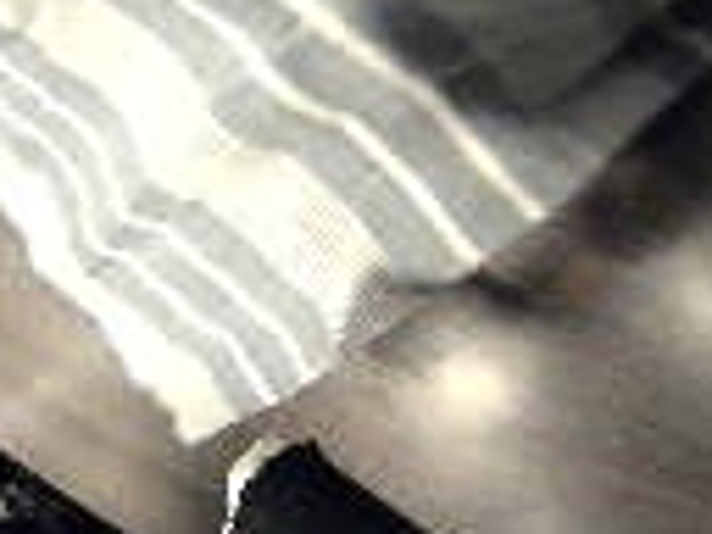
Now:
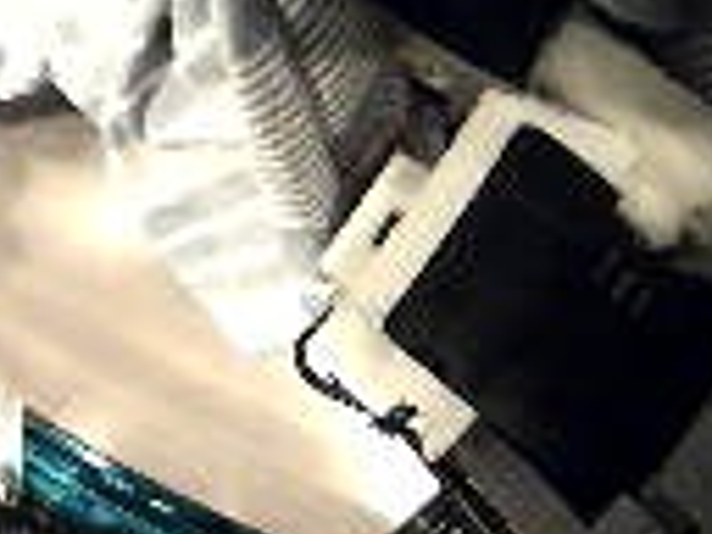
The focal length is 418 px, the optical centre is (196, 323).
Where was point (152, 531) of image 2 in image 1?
hidden
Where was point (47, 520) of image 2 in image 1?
[30, 480]
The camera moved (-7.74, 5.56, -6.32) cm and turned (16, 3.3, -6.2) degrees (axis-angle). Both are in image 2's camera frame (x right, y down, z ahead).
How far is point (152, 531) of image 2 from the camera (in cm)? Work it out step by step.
Same point in image 1: hidden, so can't triangulate
Depth ~ 38.7 cm
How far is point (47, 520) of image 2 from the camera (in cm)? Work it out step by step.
Same point in image 1: (30, 480)
Lens distortion: too large to triangulate
Depth ~ 46.1 cm
